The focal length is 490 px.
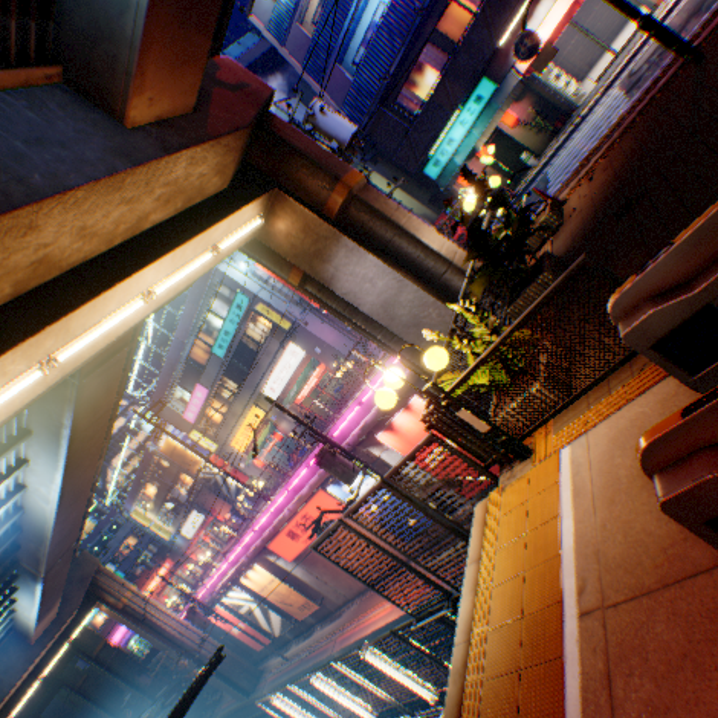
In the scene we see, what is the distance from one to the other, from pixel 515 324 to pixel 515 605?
294 centimetres

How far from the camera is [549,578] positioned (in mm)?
4471

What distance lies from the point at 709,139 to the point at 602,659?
24.6ft

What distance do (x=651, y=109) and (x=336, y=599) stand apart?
999 inches

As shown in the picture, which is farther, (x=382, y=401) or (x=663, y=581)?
(x=382, y=401)

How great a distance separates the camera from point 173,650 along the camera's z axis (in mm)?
31428

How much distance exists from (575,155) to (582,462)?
15.6 metres

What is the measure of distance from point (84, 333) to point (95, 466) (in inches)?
487

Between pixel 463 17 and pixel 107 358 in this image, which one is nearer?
pixel 107 358

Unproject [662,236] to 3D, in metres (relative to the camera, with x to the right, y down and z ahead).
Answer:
(3.97, -1.58, 7.08)

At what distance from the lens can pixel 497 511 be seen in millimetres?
6018

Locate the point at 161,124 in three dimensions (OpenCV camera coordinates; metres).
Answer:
(-3.55, -4.13, 8.74)

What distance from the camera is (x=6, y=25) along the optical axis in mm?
6951

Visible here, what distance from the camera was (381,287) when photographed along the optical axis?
519 inches

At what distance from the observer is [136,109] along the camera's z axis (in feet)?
26.6

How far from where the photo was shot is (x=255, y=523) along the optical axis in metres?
25.7

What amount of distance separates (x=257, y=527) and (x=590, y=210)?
71.5 ft

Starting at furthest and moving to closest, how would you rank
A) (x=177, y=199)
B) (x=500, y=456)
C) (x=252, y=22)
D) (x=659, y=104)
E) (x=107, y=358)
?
1. (x=252, y=22)
2. (x=107, y=358)
3. (x=659, y=104)
4. (x=177, y=199)
5. (x=500, y=456)

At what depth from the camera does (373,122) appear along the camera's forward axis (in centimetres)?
2325

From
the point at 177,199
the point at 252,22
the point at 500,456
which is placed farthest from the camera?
the point at 252,22

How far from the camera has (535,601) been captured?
442 centimetres

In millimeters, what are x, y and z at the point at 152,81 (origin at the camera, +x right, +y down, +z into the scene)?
(-3422, -4495, 8089)
